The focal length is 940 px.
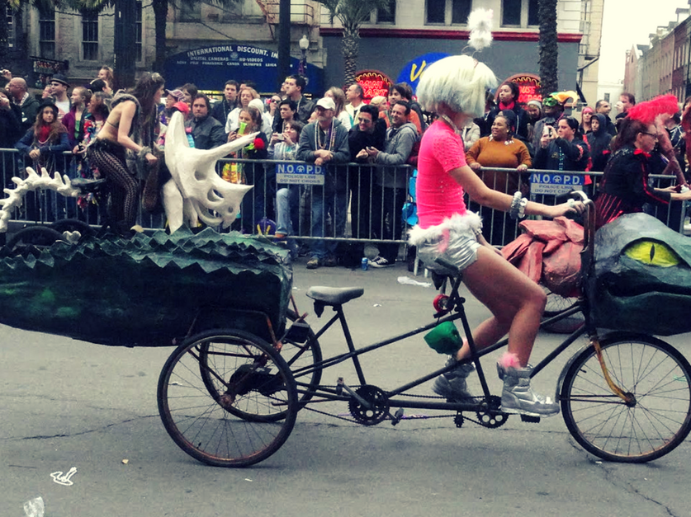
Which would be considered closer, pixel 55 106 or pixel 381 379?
pixel 381 379

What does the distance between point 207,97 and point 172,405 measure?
28.1ft

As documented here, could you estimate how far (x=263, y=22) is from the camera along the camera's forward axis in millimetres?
44535

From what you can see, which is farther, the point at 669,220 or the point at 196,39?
the point at 196,39

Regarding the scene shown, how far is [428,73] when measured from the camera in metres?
4.67

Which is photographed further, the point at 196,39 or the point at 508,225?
the point at 196,39

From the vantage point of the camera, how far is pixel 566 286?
496 centimetres

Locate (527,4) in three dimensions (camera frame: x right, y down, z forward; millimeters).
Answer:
(7694, -10776, 39434)

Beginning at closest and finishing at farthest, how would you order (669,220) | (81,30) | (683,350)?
1. (683,350)
2. (669,220)
3. (81,30)

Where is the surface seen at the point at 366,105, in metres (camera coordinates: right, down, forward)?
(0.26, -1.84, 11.25)

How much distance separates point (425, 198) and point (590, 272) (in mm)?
918

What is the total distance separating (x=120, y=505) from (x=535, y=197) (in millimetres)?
7321

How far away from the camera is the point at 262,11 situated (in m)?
44.5

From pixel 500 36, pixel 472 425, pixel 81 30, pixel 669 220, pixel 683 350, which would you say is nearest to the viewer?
pixel 472 425

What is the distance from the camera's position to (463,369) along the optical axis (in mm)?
4935

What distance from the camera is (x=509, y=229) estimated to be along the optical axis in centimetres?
1102

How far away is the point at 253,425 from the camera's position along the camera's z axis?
5.24 metres

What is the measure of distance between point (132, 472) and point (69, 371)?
6.78ft

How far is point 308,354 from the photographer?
5.22 meters

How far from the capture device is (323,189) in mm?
11217

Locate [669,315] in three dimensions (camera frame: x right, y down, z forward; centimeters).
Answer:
(160, 28, 458)

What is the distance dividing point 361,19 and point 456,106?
35790 millimetres

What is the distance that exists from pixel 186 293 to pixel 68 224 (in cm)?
436
